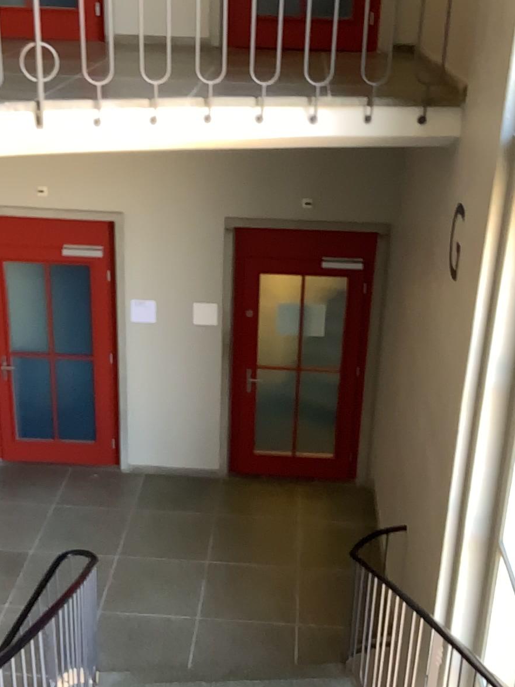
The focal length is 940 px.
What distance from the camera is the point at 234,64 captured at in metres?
4.87

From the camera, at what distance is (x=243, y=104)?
4.92 metres

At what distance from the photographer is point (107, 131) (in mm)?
4725

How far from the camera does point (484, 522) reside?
4.70 meters

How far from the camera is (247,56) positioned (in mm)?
4835

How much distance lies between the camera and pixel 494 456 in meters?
4.65

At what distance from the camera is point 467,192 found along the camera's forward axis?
498cm

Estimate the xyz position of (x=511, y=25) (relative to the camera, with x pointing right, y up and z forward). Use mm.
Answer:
(1102, 1381, 4104)

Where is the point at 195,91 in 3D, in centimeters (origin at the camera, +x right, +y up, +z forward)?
(-32, 130, 486)

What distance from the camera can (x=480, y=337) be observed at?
468 centimetres

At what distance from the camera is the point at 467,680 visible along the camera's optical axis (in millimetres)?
3653
